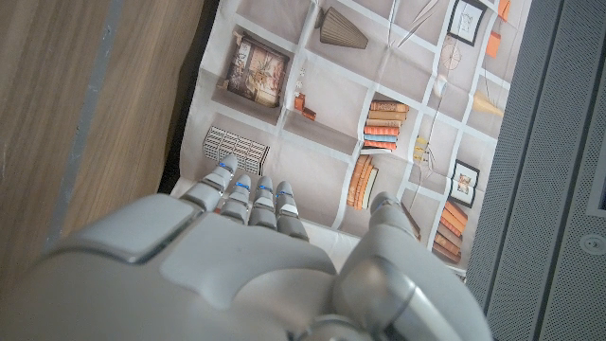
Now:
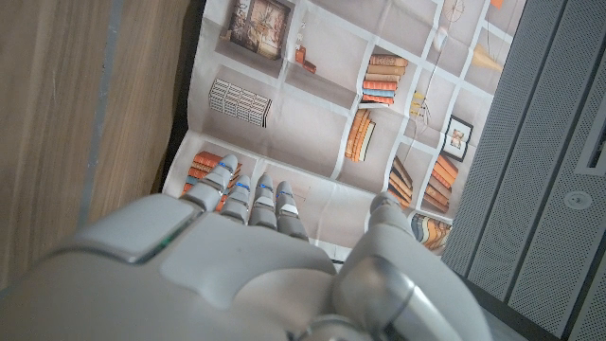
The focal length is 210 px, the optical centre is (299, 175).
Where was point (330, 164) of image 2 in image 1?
[332, 212]
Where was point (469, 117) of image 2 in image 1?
[474, 162]
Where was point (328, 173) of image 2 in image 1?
[329, 222]
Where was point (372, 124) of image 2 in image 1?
[375, 170]
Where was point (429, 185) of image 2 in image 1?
[438, 233]
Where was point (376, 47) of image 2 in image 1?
[376, 94]
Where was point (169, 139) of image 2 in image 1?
[158, 188]
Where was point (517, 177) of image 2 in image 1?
[525, 217]
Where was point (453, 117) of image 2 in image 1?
[458, 162]
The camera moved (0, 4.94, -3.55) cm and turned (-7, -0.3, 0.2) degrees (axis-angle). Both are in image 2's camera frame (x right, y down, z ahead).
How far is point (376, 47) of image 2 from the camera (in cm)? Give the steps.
Same point in image 1: (376, 94)
Lens distortion: small, but non-square pixels can throw off triangulation
Depth ≈ 54.9 cm
